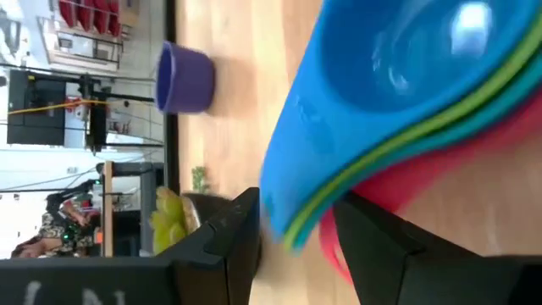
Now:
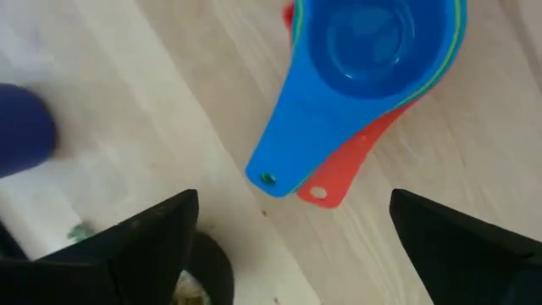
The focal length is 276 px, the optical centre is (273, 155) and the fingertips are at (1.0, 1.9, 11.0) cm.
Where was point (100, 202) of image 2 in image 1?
[214, 155]
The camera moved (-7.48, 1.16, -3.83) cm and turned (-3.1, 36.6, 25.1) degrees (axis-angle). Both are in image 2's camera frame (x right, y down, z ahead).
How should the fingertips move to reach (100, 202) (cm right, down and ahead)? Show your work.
In image 1: (214, 155)
Lens distortion: small
With the camera's turn undone = (214, 155) rotated by (3.1, -36.6, -25.1) degrees = (-26, 225)
Parallax in x = -26 − 100 = -126 px
Pixels from centre = -26 − 273 = -299 px
Depth = (focal length × move right − pixels from centre × move ahead) ÷ parallax = (276 × (-7.48) − (-299) × (-3.83)) ÷ (-126) = (-2064.48 − 1145.17) ÷ (-126) = -3209.65 ÷ (-126) = 25.5 cm
Right of the camera ≈ -16.2 cm
Down from the camera ≈ 4.4 cm
From the fingertips = (right, down, depth) − fingertips = (-16.2, 4.4, 25.5) − (1.0, 1.9, 11.0) = (-17.2, 2.5, 14.5) cm
Would the fingertips close on that exact spot? no
